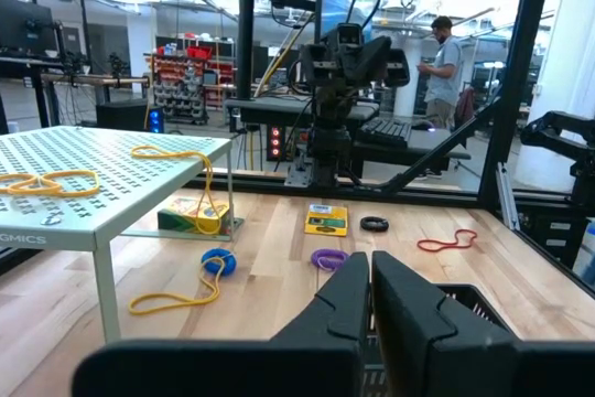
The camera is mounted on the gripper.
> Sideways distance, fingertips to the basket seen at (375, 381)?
1.7 centimeters to the right
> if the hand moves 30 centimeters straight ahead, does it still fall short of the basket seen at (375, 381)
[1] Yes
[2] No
[2]
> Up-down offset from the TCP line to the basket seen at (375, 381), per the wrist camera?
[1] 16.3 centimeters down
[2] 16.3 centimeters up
[1]
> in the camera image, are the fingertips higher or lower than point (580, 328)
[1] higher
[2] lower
[1]
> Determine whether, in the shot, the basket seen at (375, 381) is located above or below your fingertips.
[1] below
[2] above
[1]
